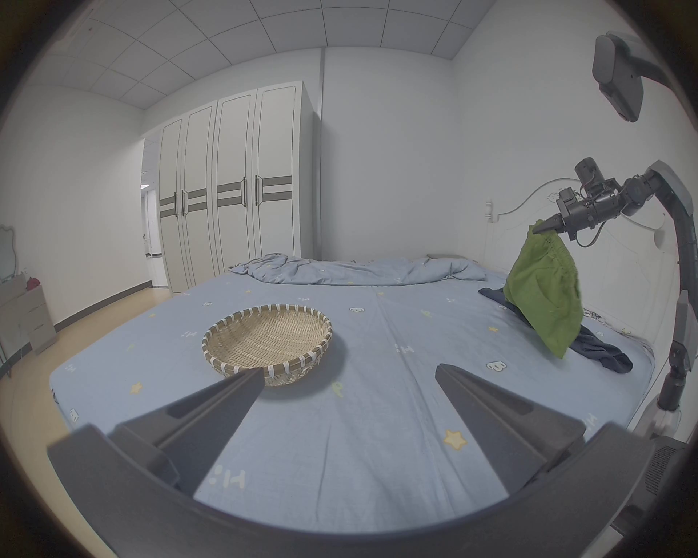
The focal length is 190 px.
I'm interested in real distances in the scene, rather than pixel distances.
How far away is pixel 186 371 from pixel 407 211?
1988 millimetres

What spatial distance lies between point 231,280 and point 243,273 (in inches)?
5.62

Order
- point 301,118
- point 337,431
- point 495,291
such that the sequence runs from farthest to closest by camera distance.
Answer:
point 301,118, point 495,291, point 337,431

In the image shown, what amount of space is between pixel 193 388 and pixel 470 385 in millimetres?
450

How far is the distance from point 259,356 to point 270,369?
16.7cm

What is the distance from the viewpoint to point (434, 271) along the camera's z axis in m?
1.01

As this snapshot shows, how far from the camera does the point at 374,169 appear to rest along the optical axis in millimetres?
1699

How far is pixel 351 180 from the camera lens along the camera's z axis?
68.15 inches

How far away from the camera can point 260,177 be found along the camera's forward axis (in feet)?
4.13

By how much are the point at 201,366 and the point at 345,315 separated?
0.43 m

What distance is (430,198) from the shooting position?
1.77m

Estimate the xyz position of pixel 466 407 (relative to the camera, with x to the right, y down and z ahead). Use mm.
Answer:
(50, 54, 62)

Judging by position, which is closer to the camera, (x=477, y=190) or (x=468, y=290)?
(x=468, y=290)

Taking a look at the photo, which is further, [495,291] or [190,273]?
[190,273]

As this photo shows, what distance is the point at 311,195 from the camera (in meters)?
1.73

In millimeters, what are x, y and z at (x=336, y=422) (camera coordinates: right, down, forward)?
(-22, 226, 251)

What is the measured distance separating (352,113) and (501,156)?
4.728ft

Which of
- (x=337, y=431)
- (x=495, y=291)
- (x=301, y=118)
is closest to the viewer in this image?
(x=337, y=431)

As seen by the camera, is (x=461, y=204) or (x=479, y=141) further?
(x=461, y=204)

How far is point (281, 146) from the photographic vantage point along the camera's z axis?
1.19m

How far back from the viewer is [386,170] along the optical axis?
170.0cm

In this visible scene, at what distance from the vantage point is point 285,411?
264 millimetres

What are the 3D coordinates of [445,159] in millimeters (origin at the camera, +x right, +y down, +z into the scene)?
(996, -1256, 1637)
